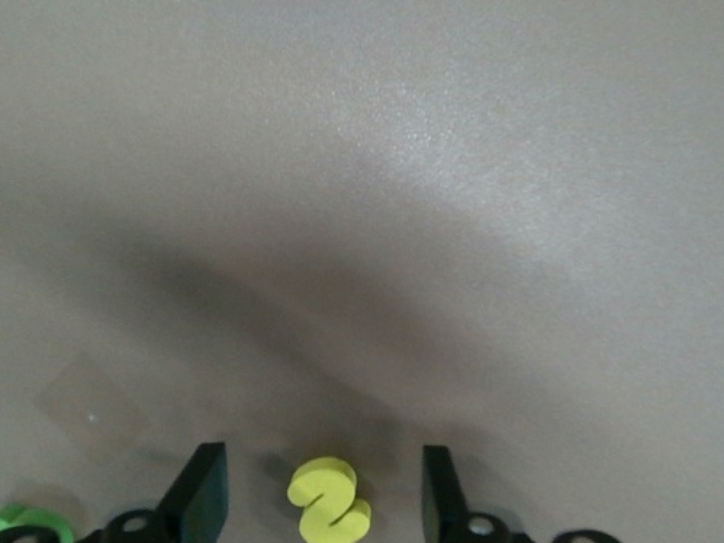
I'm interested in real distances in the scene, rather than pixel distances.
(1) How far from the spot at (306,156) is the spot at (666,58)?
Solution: They're about 10.2 centimeters apart.
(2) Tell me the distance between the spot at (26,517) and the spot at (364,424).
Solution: ~10.6 centimeters
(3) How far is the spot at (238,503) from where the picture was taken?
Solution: Roughly 16.9 centimeters from the viewpoint.
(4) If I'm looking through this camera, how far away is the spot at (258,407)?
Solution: Estimated at 16.6 centimeters.
